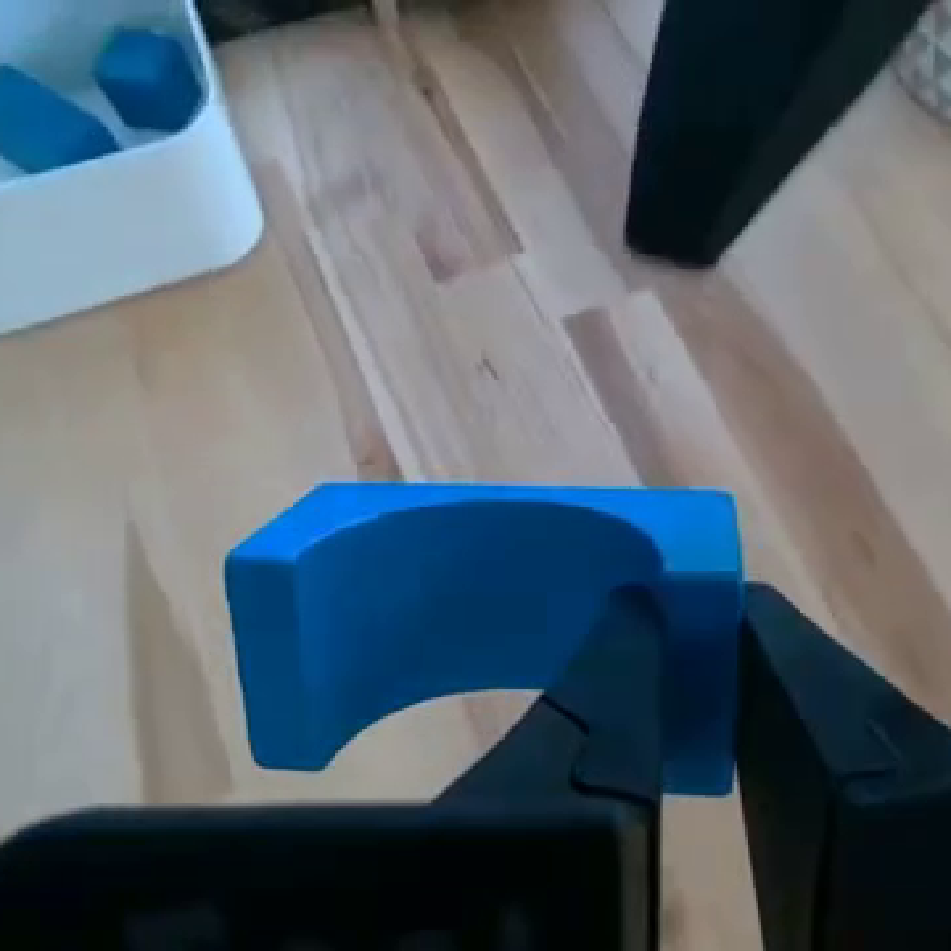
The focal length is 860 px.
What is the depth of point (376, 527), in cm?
11.6
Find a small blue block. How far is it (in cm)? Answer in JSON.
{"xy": [27, 120], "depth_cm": 36.9}
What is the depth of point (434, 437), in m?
0.355
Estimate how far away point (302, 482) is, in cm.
34.6
